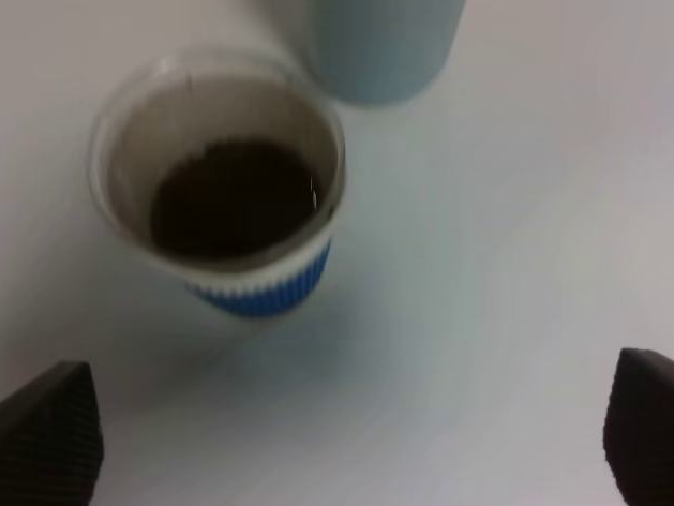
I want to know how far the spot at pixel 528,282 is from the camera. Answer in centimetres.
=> 25.2 cm
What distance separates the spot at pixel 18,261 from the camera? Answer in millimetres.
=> 257 mm
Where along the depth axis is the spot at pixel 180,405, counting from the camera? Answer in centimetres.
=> 23.3 cm
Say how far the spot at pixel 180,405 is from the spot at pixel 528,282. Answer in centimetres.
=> 13.9 cm
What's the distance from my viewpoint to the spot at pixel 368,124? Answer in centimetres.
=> 28.2 cm
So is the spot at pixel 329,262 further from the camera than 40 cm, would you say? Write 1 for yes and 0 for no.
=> 0
